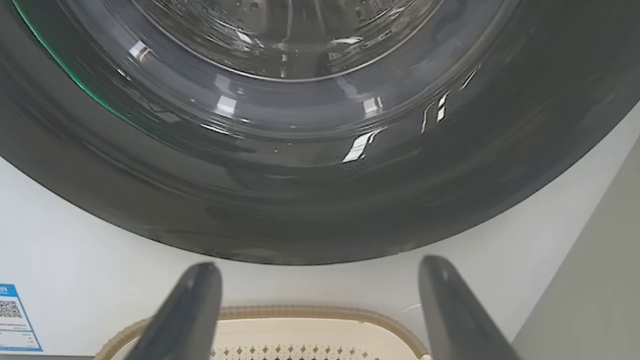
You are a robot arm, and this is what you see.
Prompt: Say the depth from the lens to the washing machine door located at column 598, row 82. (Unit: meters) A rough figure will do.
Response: 0.30 meters

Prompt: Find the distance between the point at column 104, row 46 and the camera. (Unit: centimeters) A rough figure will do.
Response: 32 centimeters

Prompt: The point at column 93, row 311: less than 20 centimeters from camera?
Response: no

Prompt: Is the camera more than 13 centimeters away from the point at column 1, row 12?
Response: yes

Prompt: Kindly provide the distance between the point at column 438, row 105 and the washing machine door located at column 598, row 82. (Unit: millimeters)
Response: 100 millimeters

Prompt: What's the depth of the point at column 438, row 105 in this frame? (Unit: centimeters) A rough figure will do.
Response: 35 centimeters

